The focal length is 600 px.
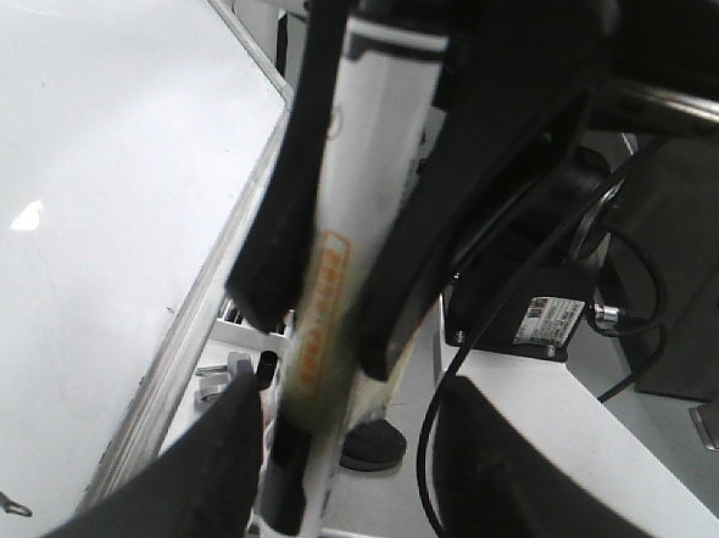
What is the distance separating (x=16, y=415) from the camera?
214 millimetres

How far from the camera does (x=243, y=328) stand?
1.666 ft

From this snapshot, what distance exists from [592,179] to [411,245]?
308 millimetres

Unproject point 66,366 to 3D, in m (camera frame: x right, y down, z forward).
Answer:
(-0.115, 0.038, 0.238)

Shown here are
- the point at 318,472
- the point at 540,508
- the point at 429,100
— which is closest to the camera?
the point at 540,508

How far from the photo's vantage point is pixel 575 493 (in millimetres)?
77

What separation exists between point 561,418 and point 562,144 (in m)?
0.378

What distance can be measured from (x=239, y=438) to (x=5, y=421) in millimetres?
161

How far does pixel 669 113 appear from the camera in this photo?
11.6 cm

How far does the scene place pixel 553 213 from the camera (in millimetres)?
379

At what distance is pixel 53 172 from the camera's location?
0.267 meters

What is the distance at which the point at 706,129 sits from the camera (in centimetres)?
12.1

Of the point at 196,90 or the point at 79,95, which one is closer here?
the point at 79,95

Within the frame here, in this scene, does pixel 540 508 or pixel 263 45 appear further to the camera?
pixel 263 45

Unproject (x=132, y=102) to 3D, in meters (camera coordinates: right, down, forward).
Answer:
(-0.127, -0.093, 0.333)

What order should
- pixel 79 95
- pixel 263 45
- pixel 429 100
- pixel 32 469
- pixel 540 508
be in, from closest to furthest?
pixel 540 508, pixel 429 100, pixel 32 469, pixel 79 95, pixel 263 45

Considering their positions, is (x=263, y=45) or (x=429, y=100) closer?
(x=429, y=100)

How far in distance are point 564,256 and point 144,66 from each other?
0.960 ft

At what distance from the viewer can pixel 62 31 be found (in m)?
0.304

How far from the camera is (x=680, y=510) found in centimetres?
43.7

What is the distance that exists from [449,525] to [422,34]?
0.079 m

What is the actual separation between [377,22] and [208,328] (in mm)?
241

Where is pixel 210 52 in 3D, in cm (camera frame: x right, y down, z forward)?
(-11.0, -15.9, 43.7)
